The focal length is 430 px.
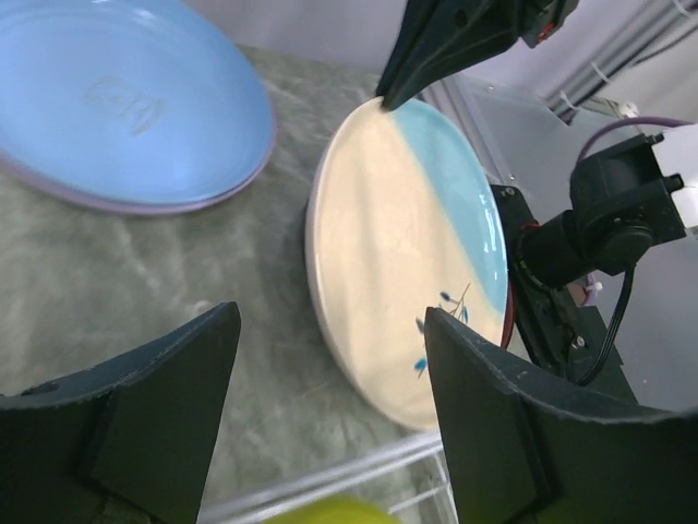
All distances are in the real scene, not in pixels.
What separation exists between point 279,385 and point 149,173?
0.164 m

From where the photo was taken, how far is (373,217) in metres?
0.246

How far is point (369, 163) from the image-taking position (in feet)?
0.811

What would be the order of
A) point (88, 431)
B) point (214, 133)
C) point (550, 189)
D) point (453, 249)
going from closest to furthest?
point (88, 431) < point (453, 249) < point (214, 133) < point (550, 189)

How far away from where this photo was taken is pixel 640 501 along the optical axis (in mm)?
45

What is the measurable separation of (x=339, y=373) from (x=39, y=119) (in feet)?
0.815

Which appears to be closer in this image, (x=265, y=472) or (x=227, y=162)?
(x=265, y=472)

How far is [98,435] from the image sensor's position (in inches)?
2.68

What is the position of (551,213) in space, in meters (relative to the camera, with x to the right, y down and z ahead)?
(0.247, -0.062, 0.515)

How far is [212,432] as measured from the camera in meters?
0.123

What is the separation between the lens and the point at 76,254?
0.251 m

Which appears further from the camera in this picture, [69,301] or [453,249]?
[453,249]

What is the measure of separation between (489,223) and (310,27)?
287 millimetres

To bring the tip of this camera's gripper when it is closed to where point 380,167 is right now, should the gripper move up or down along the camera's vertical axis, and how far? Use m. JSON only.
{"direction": "up", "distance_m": 0.075}

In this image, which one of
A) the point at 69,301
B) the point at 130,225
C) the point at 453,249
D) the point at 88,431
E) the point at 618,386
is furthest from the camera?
the point at 618,386

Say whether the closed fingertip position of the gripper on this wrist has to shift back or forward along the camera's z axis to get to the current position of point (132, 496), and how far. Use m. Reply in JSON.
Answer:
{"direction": "back", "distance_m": 0.070}

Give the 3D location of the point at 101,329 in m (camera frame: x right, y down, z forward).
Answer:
(-0.139, 0.036, 0.240)

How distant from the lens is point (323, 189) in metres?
0.215

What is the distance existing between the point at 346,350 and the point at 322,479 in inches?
3.81

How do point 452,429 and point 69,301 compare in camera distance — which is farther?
point 69,301

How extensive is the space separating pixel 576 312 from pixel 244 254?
0.335 m

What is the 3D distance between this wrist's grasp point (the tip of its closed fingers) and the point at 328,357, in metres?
0.155

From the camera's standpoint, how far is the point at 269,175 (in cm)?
34.6

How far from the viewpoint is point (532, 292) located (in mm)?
416

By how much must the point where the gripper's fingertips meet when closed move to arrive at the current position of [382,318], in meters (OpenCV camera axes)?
(0.025, 0.012, 0.091)

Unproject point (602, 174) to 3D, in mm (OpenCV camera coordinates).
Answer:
(205, -73, 339)

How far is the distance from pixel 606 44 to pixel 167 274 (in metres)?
0.662
